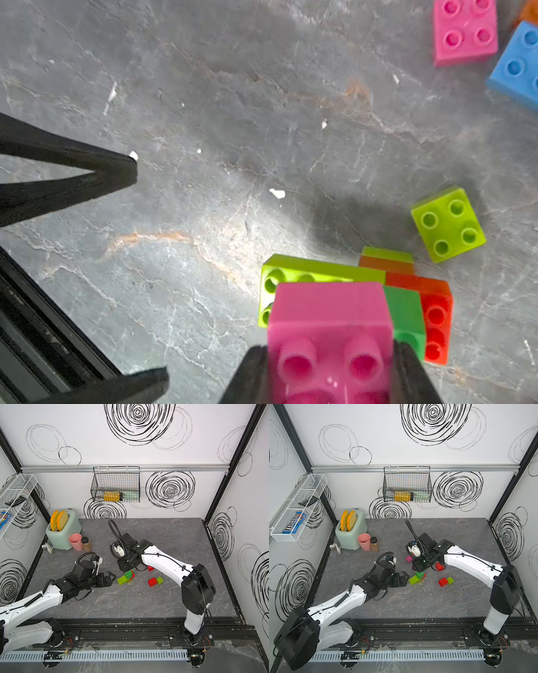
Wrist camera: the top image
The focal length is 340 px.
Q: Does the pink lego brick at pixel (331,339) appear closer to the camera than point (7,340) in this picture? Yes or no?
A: yes
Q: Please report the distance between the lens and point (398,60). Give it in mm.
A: 194 mm
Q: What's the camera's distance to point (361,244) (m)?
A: 0.219 m
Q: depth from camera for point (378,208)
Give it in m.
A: 0.212 m
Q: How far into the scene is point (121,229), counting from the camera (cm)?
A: 28.5 cm
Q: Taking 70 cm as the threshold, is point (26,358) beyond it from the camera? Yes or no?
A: no
